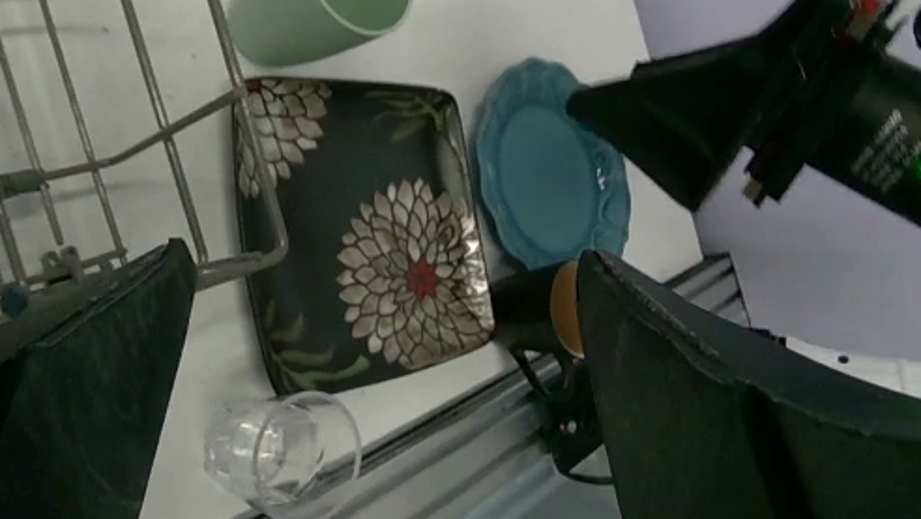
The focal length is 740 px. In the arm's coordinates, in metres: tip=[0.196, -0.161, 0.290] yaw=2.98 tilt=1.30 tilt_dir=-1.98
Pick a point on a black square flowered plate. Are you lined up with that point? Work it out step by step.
Black square flowered plate: pixel (373, 298)
Where the gripper would land if it went straight down: (9, 344)
Gap right in the image ≈ 0.211 m
Gap up in the image ≈ 0.044 m
Image right, in the arm's axes = (cos(yaw), sin(yaw)) = (cos(2.98), sin(2.98)) = (-0.987, 0.161)
Image up, in the arm's axes = (-sin(yaw), cos(yaw)) = (-0.161, -0.987)
Move = gap right · image right + gap up · image up = 0.211 · (-0.987, 0.161) + 0.044 · (-0.161, -0.987) = (-0.215, -0.009) m
New position = tip + move = (0.196, -0.161) + (-0.215, -0.009) = (-0.019, -0.170) m
Length of the move = √((-0.215)² + (-0.009)²) = 0.215 m
Lined up (within 0.02 m)? 0.215 ≥ 0.02, so no
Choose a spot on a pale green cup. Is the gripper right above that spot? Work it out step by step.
Pale green cup: pixel (283, 23)
Where the gripper would land if it went straight down: (9, 344)
Gap right in the image ≈ 0.093 m
Gap up in the image ≈ 0.179 m
Image right, in the arm's axes = (cos(yaw), sin(yaw)) = (cos(2.98), sin(2.98)) = (-0.987, 0.161)
Image up, in the arm's axes = (-sin(yaw), cos(yaw)) = (-0.161, -0.987)
Move = gap right · image right + gap up · image up = 0.093 · (-0.987, 0.161) + 0.179 · (-0.161, -0.987) = (-0.121, -0.162) m
New position = tip + move = (0.196, -0.161) + (-0.121, -0.162) = (0.075, -0.323) m
Length of the move = √((-0.121)² + (-0.162)²) = 0.202 m
Lined up (within 0.02 m)? 0.202 ≥ 0.02, so no
